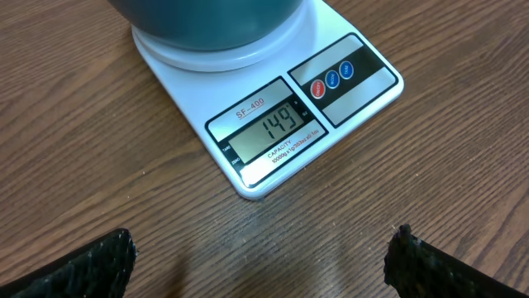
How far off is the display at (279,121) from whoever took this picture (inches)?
7.3 in
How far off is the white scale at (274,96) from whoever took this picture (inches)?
7.5 in
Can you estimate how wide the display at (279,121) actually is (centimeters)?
2.0 cm
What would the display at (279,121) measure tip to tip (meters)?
0.050 m
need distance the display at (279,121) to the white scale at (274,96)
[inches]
0.8 in
